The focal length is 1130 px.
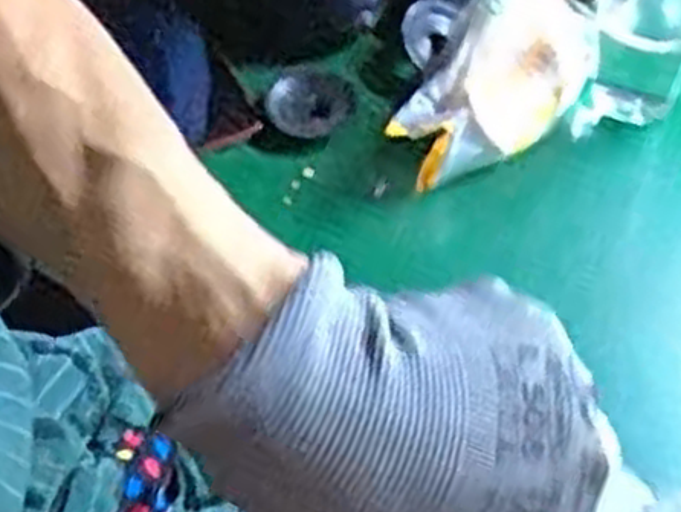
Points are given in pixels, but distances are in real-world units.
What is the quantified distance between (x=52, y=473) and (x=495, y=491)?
23.3cm

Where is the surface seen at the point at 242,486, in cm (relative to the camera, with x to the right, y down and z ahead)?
(-2.6, 6.0, 29.4)

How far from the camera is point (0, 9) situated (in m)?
0.332

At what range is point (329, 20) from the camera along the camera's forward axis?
30.81 inches

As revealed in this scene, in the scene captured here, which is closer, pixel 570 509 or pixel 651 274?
pixel 570 509

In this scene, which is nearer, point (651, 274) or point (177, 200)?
point (177, 200)

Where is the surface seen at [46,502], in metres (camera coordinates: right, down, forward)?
(-0.117, 0.098, 0.450)

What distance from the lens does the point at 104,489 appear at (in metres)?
0.459

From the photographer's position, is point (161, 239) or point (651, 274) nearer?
point (161, 239)

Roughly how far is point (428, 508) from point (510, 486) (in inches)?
0.85

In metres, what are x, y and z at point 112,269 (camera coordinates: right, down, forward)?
(-0.060, 0.004, 0.299)

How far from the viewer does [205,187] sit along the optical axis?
316 millimetres

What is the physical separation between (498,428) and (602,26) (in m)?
0.560

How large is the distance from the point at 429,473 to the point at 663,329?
49.8cm

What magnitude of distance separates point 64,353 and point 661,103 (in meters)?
0.437

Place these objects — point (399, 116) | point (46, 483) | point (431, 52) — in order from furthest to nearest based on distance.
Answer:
point (431, 52), point (399, 116), point (46, 483)

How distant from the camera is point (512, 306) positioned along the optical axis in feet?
0.976

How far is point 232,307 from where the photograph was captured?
0.913 feet

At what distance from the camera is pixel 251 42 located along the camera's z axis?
2.653 feet

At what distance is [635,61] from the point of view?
77.4 centimetres

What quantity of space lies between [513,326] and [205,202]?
0.295 feet

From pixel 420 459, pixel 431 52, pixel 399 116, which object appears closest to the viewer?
pixel 420 459

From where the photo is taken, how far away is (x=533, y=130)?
27.46 inches
